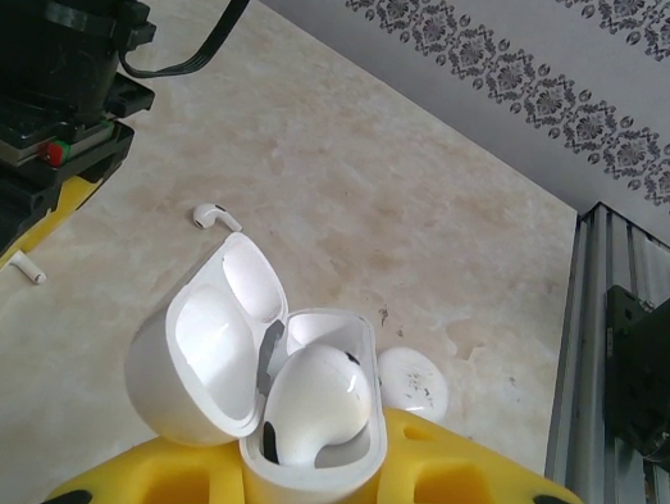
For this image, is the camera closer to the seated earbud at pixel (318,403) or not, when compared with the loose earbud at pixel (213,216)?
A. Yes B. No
A.
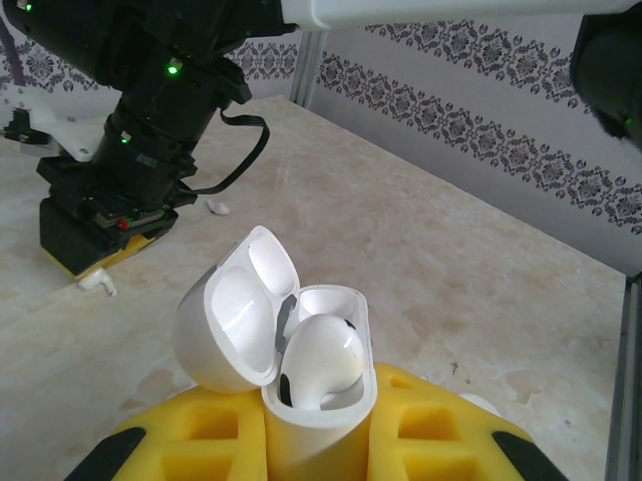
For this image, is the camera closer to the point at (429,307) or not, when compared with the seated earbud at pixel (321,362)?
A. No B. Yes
A.
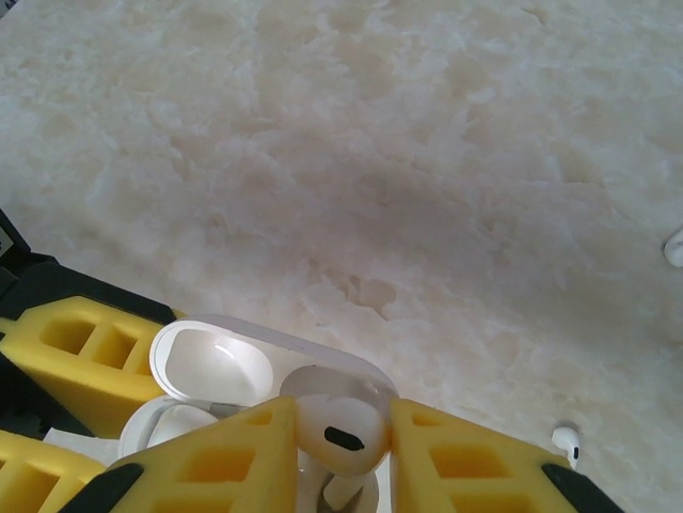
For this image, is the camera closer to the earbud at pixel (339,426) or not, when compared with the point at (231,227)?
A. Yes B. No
A.
